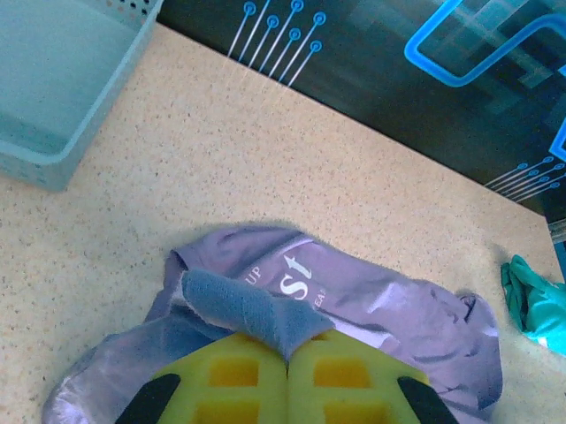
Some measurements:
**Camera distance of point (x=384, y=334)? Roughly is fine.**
around 43 cm

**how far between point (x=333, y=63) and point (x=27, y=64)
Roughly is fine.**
around 41 cm

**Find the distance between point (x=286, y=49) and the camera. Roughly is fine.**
around 53 cm

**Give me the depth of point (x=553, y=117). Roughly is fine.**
around 58 cm

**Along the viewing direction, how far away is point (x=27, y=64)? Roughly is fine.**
around 38 cm

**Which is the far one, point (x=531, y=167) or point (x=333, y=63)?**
point (x=531, y=167)

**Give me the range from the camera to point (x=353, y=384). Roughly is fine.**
around 7 cm

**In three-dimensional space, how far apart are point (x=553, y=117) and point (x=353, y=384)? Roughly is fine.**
around 71 cm

